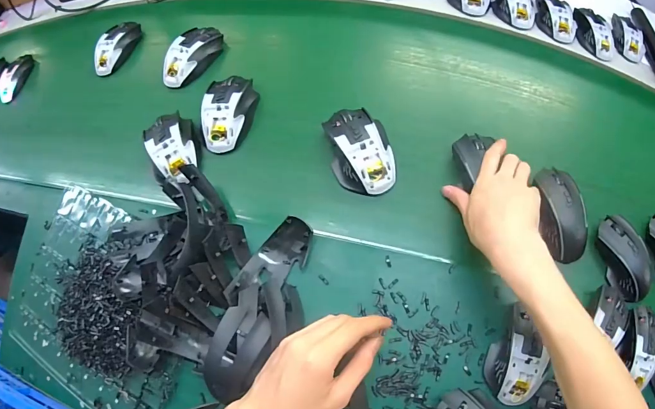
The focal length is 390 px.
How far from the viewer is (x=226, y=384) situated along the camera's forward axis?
0.36 m

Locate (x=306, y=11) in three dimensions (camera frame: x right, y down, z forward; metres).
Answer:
(-0.033, -0.309, 0.567)

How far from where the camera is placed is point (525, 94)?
0.50 metres

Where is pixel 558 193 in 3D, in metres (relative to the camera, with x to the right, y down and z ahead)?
(0.274, -0.023, 0.412)

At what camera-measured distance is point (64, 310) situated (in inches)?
16.48

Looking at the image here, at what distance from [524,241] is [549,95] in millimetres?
301

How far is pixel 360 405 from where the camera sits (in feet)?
1.22

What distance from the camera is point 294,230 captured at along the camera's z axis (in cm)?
42.5

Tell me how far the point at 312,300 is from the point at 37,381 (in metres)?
0.43

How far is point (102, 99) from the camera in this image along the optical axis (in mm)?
576

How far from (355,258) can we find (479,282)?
14.6 cm

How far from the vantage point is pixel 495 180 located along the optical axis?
1.293ft

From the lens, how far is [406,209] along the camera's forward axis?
1.497ft

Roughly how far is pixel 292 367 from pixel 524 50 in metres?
0.58

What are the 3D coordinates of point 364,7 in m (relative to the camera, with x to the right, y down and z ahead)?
(0.057, -0.315, 0.567)

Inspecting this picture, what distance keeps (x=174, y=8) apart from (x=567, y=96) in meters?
0.67

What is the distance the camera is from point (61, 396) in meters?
0.40
